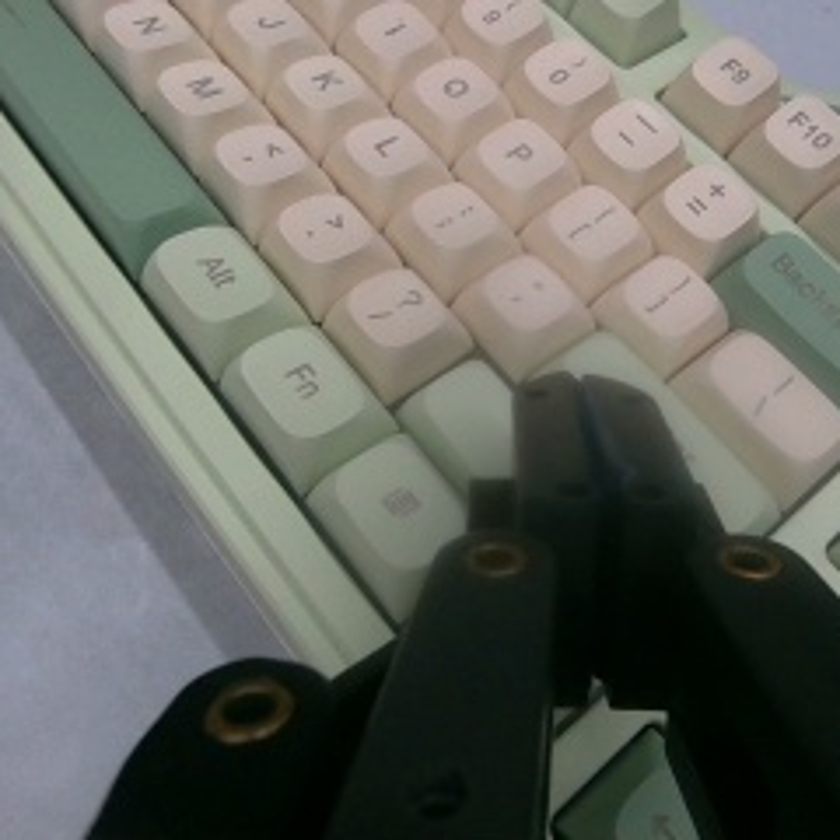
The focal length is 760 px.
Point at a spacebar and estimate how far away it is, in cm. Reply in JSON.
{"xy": [131, 187], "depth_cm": 12.2}
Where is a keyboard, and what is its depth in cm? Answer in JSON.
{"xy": [358, 208], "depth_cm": 13.1}
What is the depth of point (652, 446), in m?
0.083
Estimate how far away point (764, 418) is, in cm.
11.8
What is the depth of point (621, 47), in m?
0.154
